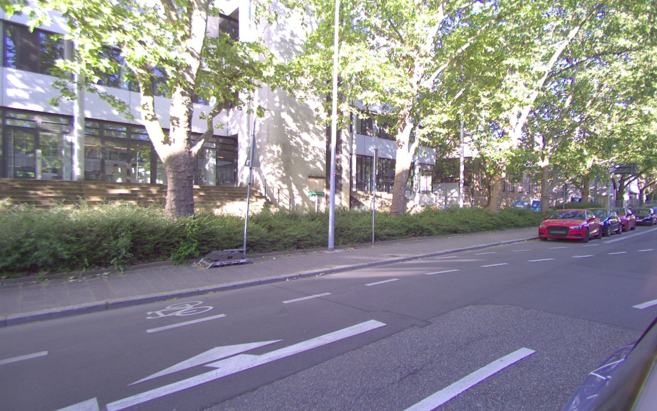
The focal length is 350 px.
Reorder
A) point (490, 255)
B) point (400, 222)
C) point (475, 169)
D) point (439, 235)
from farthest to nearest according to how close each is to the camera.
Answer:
point (475, 169), point (439, 235), point (400, 222), point (490, 255)

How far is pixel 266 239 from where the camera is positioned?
379 inches

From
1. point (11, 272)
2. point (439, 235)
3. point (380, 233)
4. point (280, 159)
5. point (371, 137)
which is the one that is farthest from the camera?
point (371, 137)

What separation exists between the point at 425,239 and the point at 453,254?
284cm

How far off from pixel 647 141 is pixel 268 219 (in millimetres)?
35385

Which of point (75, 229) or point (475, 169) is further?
point (475, 169)

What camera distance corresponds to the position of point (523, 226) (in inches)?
810

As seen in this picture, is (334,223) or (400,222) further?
(400,222)

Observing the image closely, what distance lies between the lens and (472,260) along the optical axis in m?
9.61

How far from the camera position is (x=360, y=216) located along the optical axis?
1341 centimetres

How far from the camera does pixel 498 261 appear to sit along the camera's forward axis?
9.11m

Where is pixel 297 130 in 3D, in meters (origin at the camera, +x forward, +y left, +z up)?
(19.64, 1.80, 4.14)

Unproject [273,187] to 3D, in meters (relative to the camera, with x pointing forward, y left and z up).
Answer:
(19.03, 3.04, 0.94)

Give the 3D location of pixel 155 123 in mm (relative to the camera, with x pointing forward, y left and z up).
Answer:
(8640, 4367, 1996)

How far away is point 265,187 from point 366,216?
721 cm

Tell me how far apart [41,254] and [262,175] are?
13360 millimetres

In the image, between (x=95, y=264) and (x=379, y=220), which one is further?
(x=379, y=220)

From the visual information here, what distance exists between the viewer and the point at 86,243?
266 inches

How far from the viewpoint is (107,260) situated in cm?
703

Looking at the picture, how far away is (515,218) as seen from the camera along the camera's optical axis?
19771 millimetres

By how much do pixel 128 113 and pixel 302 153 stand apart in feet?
34.3

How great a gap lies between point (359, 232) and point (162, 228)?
6.26 metres

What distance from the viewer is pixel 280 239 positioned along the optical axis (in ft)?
32.7
